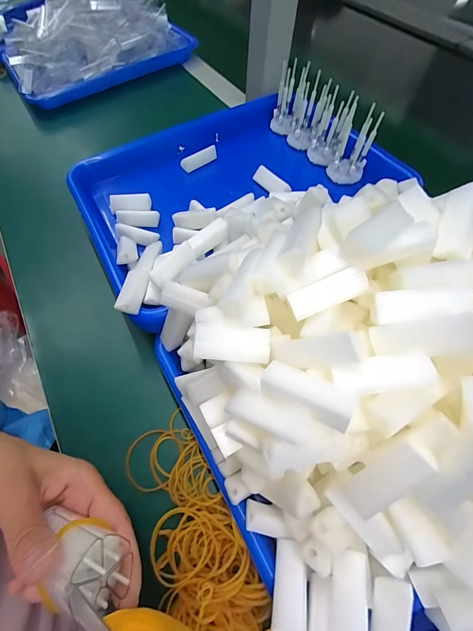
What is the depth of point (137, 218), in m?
0.342
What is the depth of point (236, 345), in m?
0.178
